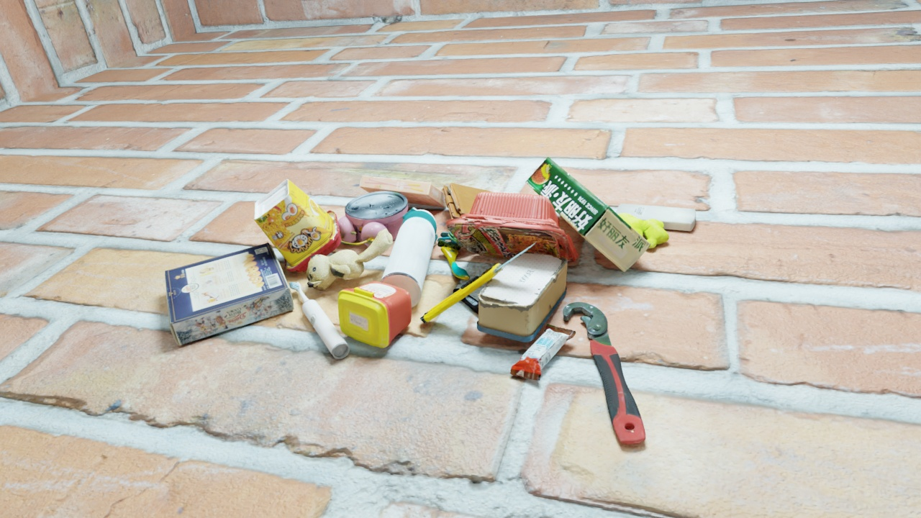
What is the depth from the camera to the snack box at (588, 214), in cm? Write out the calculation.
Edge pixels: (537, 168), (638, 259)
Actual size parallel to the image plane ≈ 22.5 cm
Apparent size = √((638 − 537)² + (259 − 168)²) = 136 px
Focal length ≈ 660 px
Depth = focal length × actual size ÷ apparent size = 660 × 22.5 ÷ 136 = 109.2 cm
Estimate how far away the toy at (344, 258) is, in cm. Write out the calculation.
Edge pixels: (306, 276), (393, 243)
Actual size parallel to the image plane ≈ 15.1 cm
Apparent size = √((393 − 306)² + (276 − 243)²) = 93 px
Depth = focal length × actual size ÷ apparent size = 660 × 15.1 ÷ 93 = 107.2 cm
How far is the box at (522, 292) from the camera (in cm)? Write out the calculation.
Edge pixels: (479, 292), (565, 291)
Actual size parallel to the image plane ≈ 12.4 cm
Apparent size = √((565 − 479)² + (292 − 291)²) = 86 px
Depth = focal length × actual size ÷ apparent size = 660 × 12.4 ÷ 86 = 95.2 cm
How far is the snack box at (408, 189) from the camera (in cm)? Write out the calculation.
Edge pixels: (360, 186), (443, 196)
Actual size parallel to the image plane ≈ 16.6 cm
Apparent size = √((443 − 360)² + (196 − 186)²) = 84 px
Depth = focal length × actual size ÷ apparent size = 660 × 16.6 ÷ 84 = 130.4 cm
